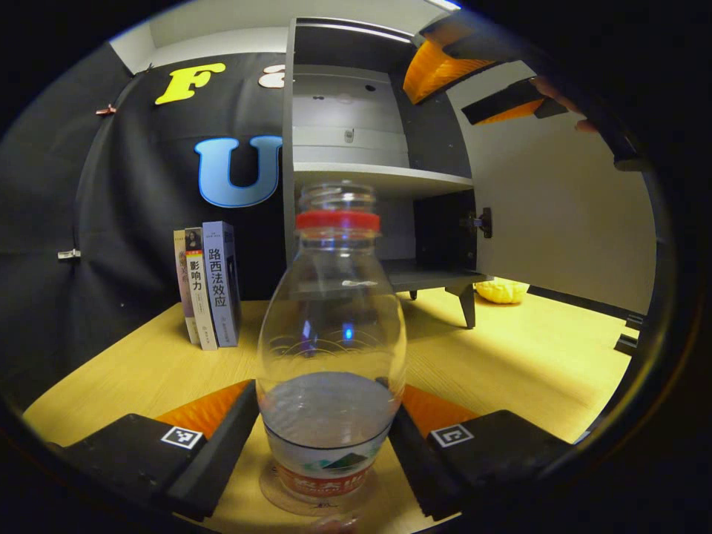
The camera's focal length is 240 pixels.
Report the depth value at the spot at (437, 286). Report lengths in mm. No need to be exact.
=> 397
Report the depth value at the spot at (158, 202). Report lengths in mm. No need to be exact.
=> 554
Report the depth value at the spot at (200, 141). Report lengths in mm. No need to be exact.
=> 581
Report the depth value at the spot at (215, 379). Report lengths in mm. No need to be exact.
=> 264
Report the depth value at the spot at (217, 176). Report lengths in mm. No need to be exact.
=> 626
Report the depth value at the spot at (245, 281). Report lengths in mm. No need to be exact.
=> 697
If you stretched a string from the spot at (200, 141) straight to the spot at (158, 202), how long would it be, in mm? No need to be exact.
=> 288
